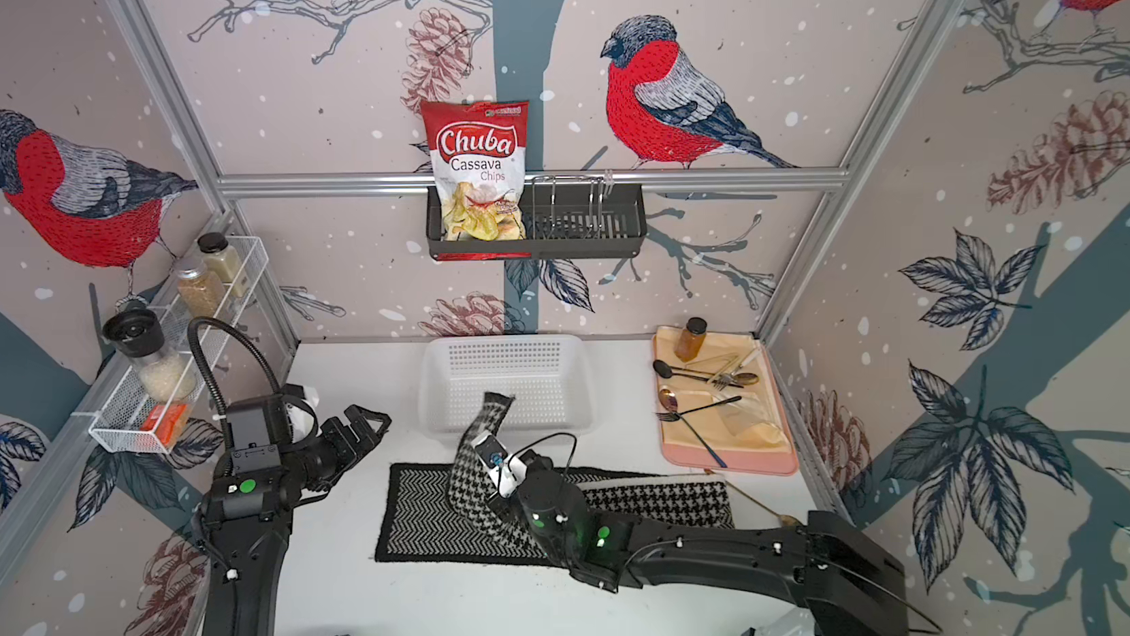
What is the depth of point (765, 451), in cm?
101.4
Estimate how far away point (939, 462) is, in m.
0.782
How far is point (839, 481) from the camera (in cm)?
100.8
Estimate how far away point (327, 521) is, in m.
0.934
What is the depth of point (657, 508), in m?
0.929
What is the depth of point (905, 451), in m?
0.850
